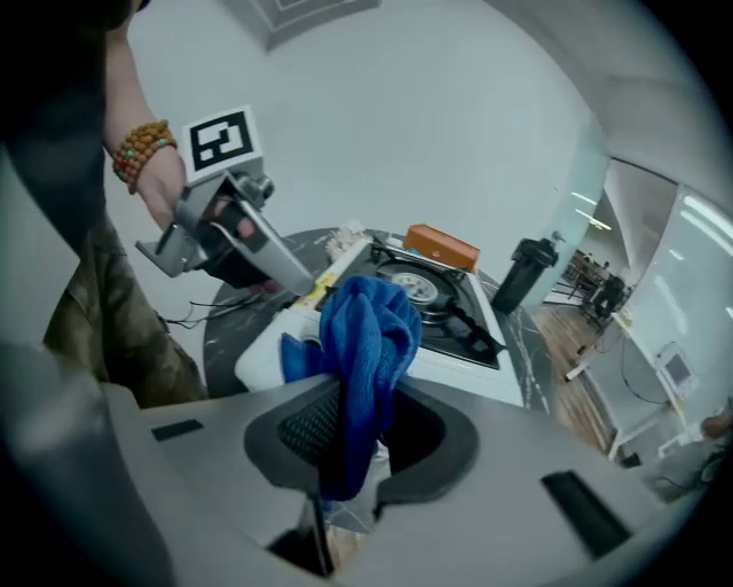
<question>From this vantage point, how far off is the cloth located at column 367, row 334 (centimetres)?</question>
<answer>9.7 cm.</answer>
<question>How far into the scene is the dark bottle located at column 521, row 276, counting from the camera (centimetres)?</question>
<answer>34.4 cm.</answer>
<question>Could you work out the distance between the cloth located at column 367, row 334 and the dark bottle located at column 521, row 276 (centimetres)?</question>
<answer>46.0 cm.</answer>
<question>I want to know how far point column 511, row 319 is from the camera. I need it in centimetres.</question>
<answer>38.1 cm.</answer>
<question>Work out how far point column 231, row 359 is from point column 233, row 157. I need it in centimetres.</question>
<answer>23.0 cm.</answer>
